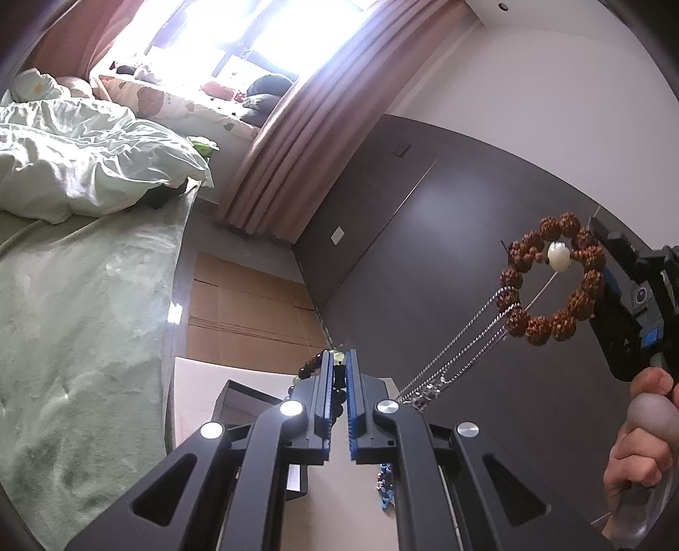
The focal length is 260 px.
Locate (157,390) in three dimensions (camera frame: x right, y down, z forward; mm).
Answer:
(-234, 128, 258)

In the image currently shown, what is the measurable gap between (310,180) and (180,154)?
3.634 feet

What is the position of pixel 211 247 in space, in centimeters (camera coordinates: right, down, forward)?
(-71.9, -24.2, 132.7)

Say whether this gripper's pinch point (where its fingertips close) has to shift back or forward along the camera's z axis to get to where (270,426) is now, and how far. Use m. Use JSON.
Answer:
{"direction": "back", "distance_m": 0.059}

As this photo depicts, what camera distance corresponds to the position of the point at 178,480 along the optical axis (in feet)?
0.161

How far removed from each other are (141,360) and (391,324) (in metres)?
0.931

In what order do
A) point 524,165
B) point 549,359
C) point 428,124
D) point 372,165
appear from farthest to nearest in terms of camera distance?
1. point 372,165
2. point 428,124
3. point 524,165
4. point 549,359

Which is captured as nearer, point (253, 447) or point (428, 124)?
point (253, 447)

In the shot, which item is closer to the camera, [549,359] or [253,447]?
[253,447]

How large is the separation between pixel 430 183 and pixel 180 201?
1.012m

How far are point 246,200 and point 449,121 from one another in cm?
125.6

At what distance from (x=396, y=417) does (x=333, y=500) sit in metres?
0.309

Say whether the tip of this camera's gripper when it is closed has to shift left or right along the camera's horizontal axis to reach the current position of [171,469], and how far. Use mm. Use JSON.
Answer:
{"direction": "left", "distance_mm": 48}

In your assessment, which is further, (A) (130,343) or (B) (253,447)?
(A) (130,343)

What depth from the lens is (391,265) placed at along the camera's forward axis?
44.90 inches

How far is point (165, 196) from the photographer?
0.534 metres

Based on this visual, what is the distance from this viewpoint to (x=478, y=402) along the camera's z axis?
27.43 inches

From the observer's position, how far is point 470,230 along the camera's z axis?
0.875 meters

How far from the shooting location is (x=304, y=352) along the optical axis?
116.9cm

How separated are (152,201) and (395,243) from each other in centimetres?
97.3

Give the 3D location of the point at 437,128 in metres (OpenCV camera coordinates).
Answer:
(0.515, -0.849, 1.103)

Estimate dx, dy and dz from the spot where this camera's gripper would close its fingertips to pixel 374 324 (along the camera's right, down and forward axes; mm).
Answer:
(155, 112, 1008)

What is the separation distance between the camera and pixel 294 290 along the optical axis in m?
1.529

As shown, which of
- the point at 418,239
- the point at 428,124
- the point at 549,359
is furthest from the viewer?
the point at 428,124

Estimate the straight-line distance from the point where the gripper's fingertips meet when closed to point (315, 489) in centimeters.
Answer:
26.9

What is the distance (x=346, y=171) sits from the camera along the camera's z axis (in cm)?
161.2

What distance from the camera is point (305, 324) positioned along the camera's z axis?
133.2cm
